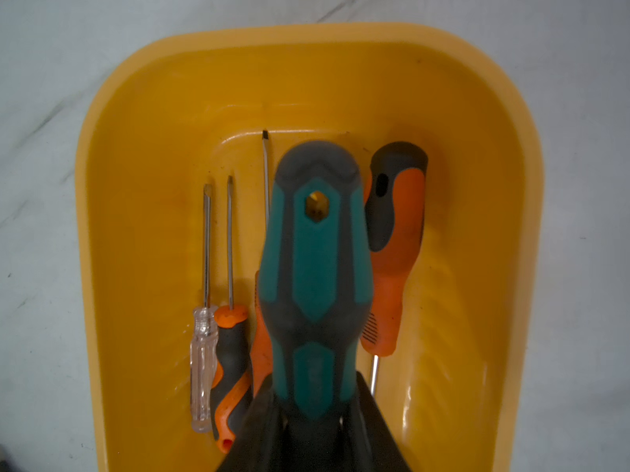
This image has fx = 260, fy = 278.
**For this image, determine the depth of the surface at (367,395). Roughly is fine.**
8cm.

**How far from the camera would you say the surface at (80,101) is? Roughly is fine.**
17cm.

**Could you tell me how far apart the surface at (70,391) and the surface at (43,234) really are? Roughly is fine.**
11cm.

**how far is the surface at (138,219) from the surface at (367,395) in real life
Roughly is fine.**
12cm.

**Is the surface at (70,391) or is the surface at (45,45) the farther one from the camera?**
The surface at (70,391).

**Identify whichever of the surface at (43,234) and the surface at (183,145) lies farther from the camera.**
The surface at (43,234).

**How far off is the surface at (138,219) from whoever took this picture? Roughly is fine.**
13cm.

